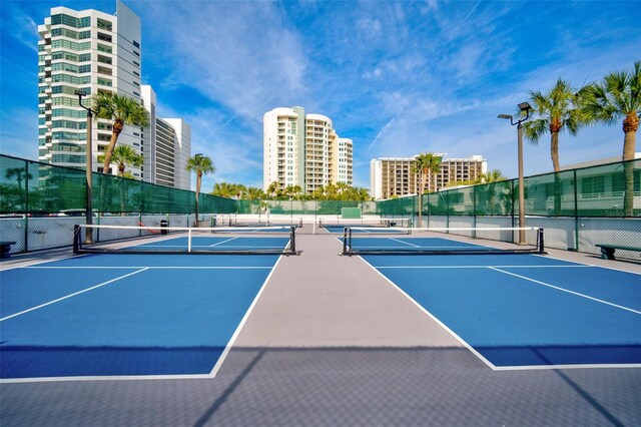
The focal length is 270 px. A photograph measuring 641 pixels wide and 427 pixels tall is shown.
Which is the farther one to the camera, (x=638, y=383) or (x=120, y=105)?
(x=120, y=105)

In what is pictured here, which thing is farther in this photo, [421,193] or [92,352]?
[421,193]

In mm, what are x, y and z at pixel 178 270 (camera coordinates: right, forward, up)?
(-4525, 8734, -1807)

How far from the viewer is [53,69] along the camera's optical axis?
69.6 metres

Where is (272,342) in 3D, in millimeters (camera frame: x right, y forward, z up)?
(-678, 3900, -1835)

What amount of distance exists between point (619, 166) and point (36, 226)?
80.8ft

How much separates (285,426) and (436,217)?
1027 inches

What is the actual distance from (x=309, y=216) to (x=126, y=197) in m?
30.8

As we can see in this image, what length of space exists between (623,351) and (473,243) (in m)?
13.9

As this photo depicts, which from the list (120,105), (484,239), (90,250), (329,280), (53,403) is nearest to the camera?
(53,403)

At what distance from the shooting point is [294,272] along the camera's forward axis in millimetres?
8352

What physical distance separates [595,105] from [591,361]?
17.3 metres

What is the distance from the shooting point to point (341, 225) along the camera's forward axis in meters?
33.3

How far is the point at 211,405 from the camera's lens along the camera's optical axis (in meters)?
2.63

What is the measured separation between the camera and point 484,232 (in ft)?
62.6

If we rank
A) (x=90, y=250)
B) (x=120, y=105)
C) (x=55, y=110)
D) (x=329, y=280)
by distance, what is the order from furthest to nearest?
1. (x=55, y=110)
2. (x=120, y=105)
3. (x=90, y=250)
4. (x=329, y=280)

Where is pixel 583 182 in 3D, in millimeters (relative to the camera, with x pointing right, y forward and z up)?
(11984, 12469, 1392)

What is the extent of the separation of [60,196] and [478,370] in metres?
17.3

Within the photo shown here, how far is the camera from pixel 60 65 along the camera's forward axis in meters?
68.9

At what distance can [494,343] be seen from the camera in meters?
3.90

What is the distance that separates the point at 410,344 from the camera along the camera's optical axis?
387 centimetres

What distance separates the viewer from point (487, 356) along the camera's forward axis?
11.6ft

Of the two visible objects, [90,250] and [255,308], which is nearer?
[255,308]
